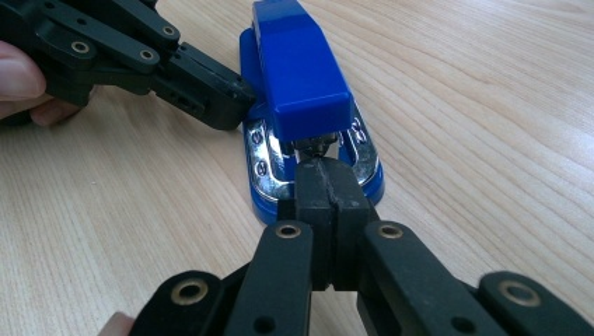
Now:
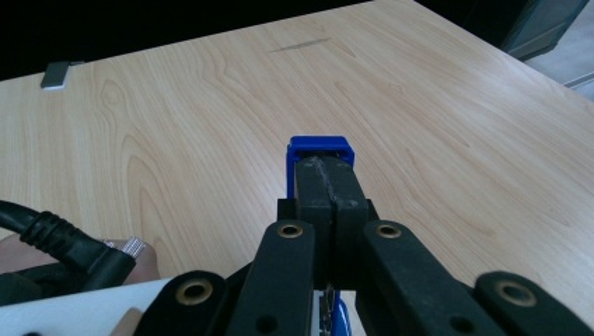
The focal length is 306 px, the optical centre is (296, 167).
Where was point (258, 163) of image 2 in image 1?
out of view
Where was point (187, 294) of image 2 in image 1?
on the gripper
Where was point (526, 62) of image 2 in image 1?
out of view
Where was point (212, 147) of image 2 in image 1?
out of view
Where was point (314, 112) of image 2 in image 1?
out of view
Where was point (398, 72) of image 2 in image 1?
out of view
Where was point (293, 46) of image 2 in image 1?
out of view
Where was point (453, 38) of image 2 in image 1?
out of view
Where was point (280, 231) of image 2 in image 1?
on the gripper
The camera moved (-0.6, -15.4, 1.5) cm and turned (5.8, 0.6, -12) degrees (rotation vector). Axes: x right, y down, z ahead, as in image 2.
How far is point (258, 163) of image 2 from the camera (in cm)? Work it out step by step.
In image 1: out of view, so can't triangulate
Depth by eye ≈ 26.8 cm
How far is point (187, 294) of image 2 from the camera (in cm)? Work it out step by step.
In image 1: it moves with the camera, so can't triangulate
Depth by eye ≈ 5.7 cm
